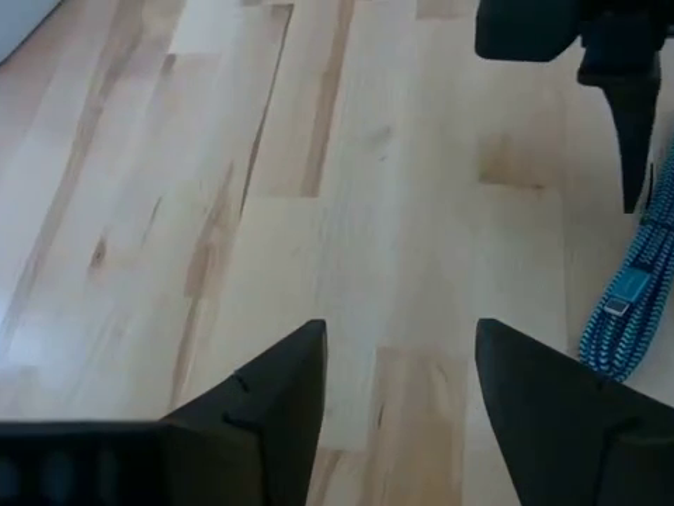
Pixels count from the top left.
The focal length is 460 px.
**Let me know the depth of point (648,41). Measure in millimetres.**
164 millimetres.

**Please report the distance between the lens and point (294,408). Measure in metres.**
0.077 metres.

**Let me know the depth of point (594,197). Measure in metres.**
0.229 metres.

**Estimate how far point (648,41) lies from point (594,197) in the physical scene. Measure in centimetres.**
8.4 centimetres.

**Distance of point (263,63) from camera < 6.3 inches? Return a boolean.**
False

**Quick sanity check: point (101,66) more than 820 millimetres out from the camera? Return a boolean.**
False

